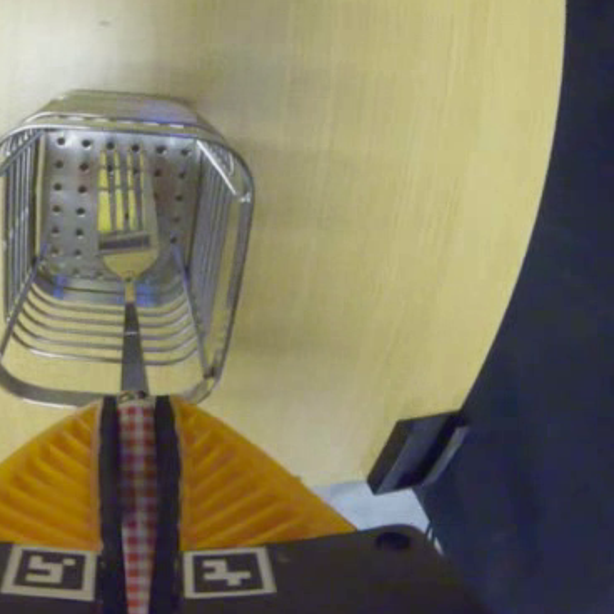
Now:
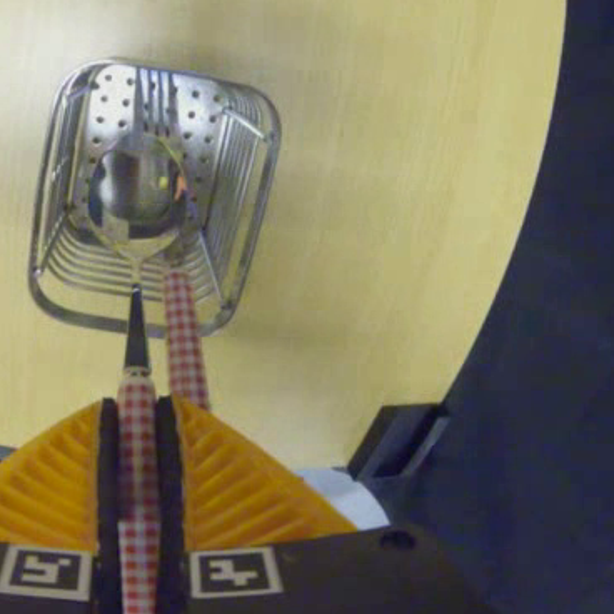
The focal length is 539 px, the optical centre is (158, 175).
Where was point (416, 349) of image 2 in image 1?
[433, 353]
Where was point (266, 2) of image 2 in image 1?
[235, 7]
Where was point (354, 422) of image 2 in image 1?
[370, 438]
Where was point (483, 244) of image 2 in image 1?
[496, 244]
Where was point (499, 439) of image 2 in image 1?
[527, 431]
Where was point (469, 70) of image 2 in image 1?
[467, 61]
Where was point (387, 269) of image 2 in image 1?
[398, 283]
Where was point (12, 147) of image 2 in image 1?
out of view
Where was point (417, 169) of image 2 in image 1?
[421, 175]
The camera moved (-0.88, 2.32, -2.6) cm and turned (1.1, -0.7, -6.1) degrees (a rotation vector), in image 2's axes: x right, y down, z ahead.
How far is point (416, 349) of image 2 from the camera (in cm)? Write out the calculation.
In image 1: (433, 353)
Lens distortion: too large to triangulate
Depth: about 30.5 cm
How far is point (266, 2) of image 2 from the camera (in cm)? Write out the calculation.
In image 1: (235, 7)
Lens distortion: too large to triangulate
Depth: about 25.8 cm
